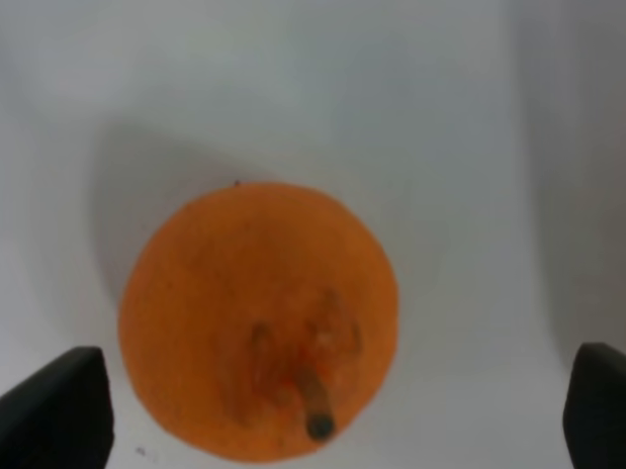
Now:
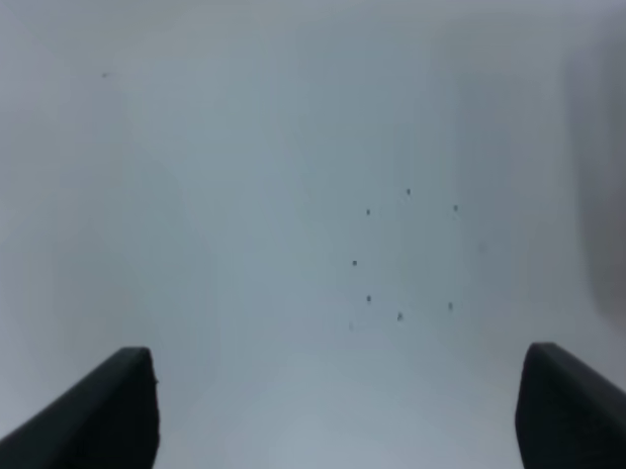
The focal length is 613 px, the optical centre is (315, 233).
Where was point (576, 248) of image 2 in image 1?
[516, 270]
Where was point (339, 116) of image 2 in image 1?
[54, 28]
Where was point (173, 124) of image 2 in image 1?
out of view
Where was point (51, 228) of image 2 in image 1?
out of view
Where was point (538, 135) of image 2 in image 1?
[449, 64]
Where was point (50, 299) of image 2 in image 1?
out of view
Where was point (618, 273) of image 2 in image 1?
[581, 308]
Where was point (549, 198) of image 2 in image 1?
[470, 184]
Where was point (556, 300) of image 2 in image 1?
[485, 367]
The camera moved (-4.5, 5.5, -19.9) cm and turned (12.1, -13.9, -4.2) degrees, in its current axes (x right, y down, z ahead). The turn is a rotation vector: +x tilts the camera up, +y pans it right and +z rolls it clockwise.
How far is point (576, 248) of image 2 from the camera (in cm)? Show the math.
Match in image 1: (516, 270)
Lens distortion: small
With the camera's turn undone = (516, 270) rotated by (-12.1, 13.9, 4.2) degrees = (703, 441)
Disparity in y = 441 - 248 = 193 px
Pixels from centre = 441 - 233 = 208 px
Depth = (focal length * move down - pixels from centre * move ahead) / disparity = (613 * 5.5 - 208 * (-19.9)) / 193 = (3371.5 - (-4139.2)) / 193 = 7510.7 / 193 = 38.9 cm
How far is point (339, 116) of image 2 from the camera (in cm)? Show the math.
Match in image 1: (54, 28)
Lens distortion: small
With the camera's turn undone = (54, 28) rotated by (-12.1, 13.9, 4.2) degrees = (233, 162)
Disparity in x = 233 - 339 = -106 px
Pixels from centre = 233 - 315 = -82 px
Depth = (focal length * move right - pixels from centre * move ahead) / disparity = (613 * (-4.5) - (-82) * (-19.9)) / (-106) = (-2758.5 - 1631.8) / (-106) = -4390.3 / (-106) = 41.4 cm
